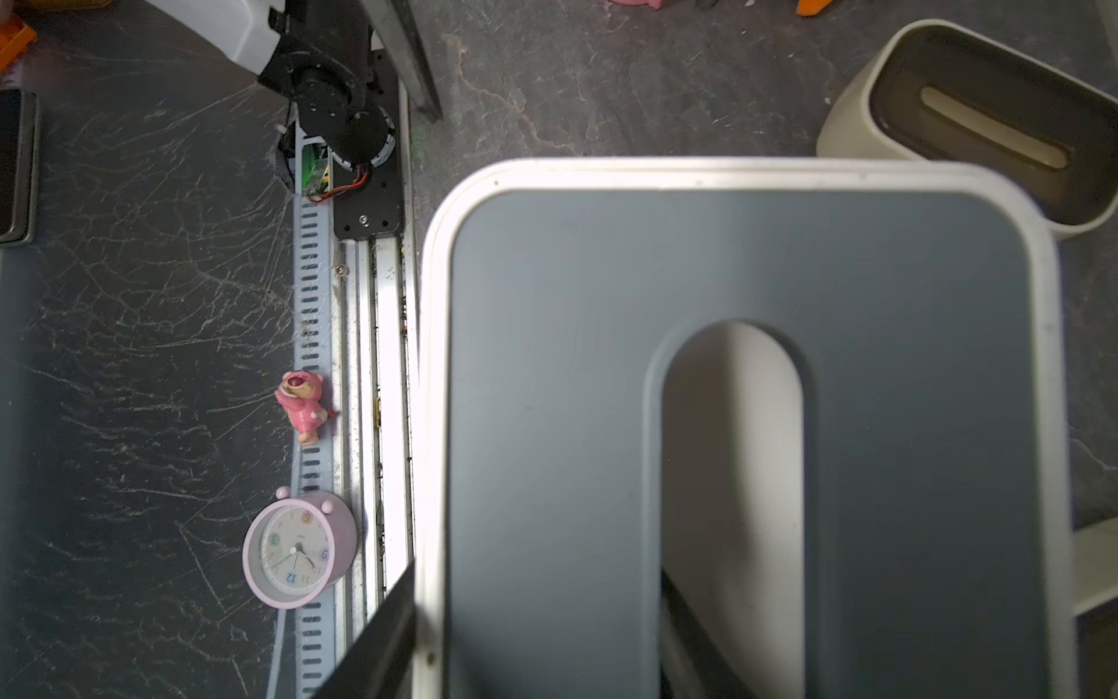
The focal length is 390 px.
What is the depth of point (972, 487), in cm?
7.5
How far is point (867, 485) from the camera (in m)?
0.075
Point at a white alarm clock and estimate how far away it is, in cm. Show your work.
Position in the image: (300, 540)
Edge pixels: (257, 515), (337, 578)
Apparent size = √((337 - 257)² + (578 - 515)²) = 102 px
Real size ≈ 8.7 cm
Distance = focal length × real size / apparent size = 390 × 8.7 / 102 = 33.3 cm
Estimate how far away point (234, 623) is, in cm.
36.2
